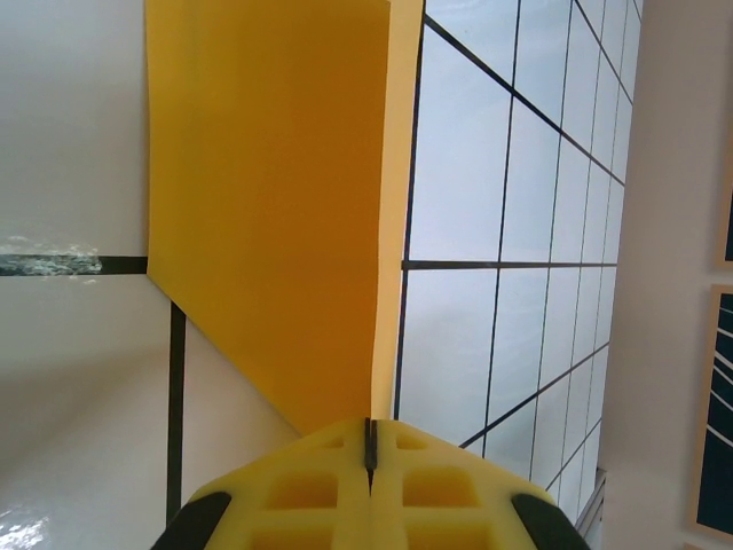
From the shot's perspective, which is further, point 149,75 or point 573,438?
point 573,438

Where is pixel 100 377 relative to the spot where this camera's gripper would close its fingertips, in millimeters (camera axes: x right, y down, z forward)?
(-58, -13, 3)

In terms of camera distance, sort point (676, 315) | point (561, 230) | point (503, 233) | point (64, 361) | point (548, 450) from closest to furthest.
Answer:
1. point (64, 361)
2. point (503, 233)
3. point (561, 230)
4. point (548, 450)
5. point (676, 315)

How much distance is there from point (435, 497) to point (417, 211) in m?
0.135

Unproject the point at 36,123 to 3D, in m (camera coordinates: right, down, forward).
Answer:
(-0.061, -0.029, 0.084)

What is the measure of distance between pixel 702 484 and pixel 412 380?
0.628 meters

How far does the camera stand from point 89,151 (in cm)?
9.1

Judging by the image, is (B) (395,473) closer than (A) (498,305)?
Yes

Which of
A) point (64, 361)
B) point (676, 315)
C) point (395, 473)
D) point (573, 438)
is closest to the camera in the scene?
point (395, 473)

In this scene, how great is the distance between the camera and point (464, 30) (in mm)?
207

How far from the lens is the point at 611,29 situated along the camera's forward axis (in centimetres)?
43.4

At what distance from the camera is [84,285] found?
9.3cm

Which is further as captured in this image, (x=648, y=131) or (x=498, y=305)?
(x=648, y=131)

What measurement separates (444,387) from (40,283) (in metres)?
0.181

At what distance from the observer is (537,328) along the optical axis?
335mm

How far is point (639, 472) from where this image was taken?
2.102 ft

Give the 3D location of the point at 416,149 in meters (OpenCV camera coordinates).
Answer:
(0.021, -0.052, 0.186)

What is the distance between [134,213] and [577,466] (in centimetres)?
54.4

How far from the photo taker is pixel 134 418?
4.08 inches

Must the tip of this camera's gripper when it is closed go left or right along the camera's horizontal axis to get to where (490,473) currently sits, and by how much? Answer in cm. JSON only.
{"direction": "right", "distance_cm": 1.8}

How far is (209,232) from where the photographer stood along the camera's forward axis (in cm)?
10.7

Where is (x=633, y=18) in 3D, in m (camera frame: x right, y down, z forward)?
(0.312, -0.300, 0.520)

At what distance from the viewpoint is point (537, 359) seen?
1.121 feet

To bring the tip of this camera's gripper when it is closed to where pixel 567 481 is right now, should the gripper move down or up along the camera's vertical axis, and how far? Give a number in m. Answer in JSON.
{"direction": "down", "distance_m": 0.178}

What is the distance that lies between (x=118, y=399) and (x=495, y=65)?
231mm

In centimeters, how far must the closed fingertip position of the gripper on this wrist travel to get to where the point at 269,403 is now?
5.2

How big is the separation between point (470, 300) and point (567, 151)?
19.1 cm
